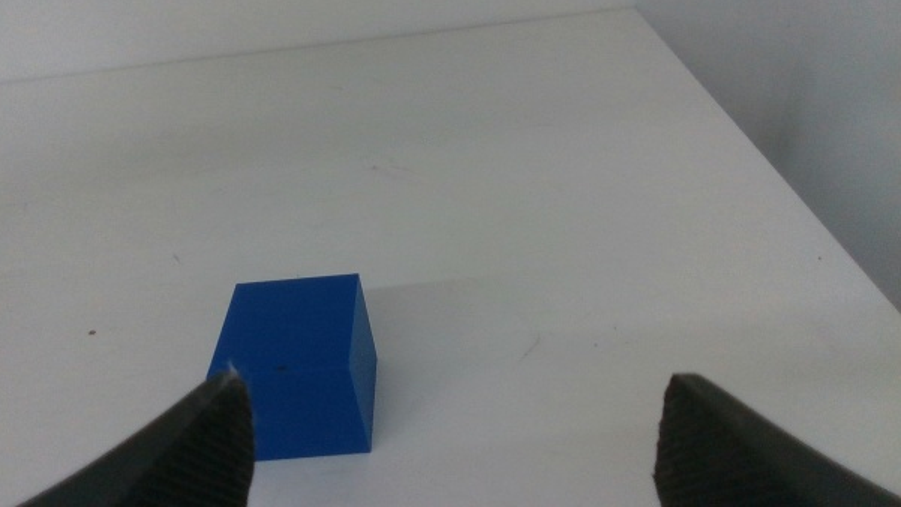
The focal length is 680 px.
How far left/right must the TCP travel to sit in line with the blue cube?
2.1 inches left

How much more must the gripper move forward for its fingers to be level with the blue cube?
4.8 inches

